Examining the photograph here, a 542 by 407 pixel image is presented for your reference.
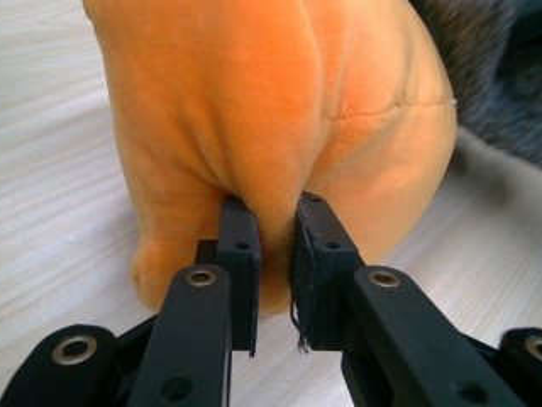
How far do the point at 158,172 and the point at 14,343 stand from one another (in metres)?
0.09

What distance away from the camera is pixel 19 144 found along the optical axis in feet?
0.54

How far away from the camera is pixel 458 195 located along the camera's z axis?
0.787 feet

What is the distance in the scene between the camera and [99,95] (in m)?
0.20

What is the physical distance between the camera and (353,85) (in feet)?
0.33

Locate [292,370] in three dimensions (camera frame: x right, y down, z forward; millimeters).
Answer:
(8, 66, 146)

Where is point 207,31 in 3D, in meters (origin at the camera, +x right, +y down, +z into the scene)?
(-0.014, -0.037, 0.078)

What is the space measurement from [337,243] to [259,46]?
0.04 meters

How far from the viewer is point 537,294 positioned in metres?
0.21

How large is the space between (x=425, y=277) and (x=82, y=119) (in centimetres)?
19.5

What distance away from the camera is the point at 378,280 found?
0.07 m

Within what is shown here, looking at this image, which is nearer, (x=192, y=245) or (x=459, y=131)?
(x=192, y=245)

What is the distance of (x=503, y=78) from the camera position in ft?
0.58

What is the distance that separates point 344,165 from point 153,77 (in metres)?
0.05

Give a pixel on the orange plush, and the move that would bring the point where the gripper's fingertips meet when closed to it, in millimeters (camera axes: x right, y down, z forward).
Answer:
[278,128], offset (2, -25, -29)

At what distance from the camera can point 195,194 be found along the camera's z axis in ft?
0.32

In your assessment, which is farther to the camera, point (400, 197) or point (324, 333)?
point (400, 197)

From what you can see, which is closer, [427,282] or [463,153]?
[427,282]
